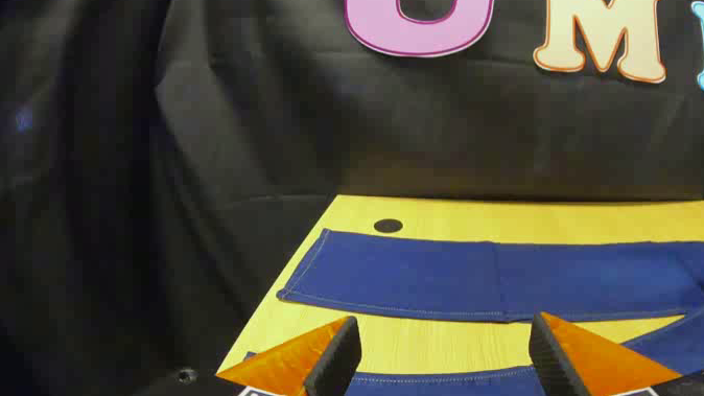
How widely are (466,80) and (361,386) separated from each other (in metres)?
0.562

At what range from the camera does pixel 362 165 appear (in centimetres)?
69.3

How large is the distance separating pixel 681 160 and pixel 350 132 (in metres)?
0.742

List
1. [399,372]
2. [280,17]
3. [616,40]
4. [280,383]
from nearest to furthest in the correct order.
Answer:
[280,383] < [399,372] < [616,40] < [280,17]

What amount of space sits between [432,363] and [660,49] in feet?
2.443

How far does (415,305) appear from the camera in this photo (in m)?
0.379

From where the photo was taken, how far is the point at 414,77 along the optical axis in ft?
1.892

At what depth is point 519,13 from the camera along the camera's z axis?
45.9 cm

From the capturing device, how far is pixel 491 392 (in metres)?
0.231

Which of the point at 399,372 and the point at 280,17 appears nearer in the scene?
the point at 399,372

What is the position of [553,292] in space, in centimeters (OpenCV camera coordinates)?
(24.6, 14.2, 35.2)

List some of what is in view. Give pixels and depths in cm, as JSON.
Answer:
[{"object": "jeans", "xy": [513, 281], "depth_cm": 39.1}, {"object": "wooden counter", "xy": [450, 216], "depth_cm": 60.4}]

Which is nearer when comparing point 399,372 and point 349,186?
point 399,372

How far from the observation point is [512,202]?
631 mm

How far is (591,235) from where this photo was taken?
1.502ft

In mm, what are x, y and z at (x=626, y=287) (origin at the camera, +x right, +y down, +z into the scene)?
(349, 147, 317)

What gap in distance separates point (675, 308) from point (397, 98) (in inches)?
23.89

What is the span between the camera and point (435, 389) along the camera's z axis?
0.824 feet
